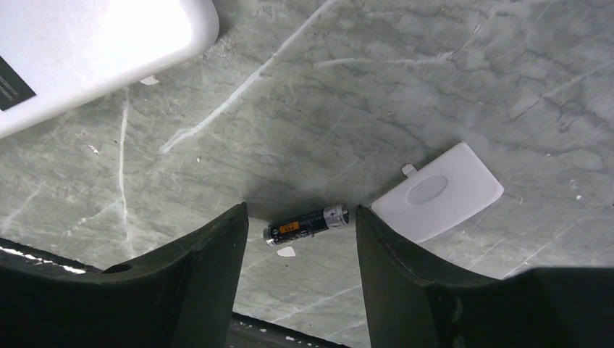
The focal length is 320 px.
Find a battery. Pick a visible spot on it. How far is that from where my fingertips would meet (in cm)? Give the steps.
Where the fingertips would meet: at (300, 212), depth ≈ 14.9 cm
Battery: at (284, 231), depth ≈ 15.0 cm
Ahead = object depth - fingertip depth = 15.0 - 14.9 = 0.1 cm
Right of the fingertips ≈ -0.7 cm
Down from the fingertips ≈ 1.0 cm
Straight-line distance = √(ahead² + right² + down²) = √(0.1² + (-0.7)² + 1.0²) = 1.2 cm
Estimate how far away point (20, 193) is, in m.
0.154
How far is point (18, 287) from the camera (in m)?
0.038
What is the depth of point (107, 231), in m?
0.167
